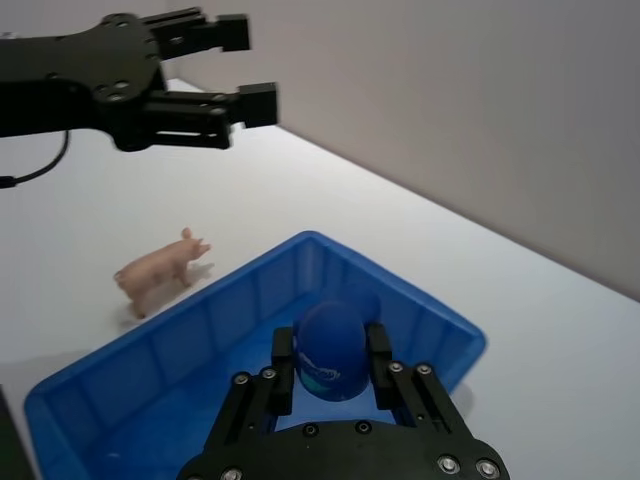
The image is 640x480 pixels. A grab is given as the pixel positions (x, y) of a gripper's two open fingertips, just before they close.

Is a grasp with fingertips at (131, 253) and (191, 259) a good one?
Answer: No

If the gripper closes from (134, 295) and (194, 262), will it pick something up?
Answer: No

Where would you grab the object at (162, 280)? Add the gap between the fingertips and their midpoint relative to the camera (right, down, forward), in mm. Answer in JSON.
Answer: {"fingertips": [[109, 285], [193, 289]], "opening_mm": 78, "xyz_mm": [-155, 44, 362]}

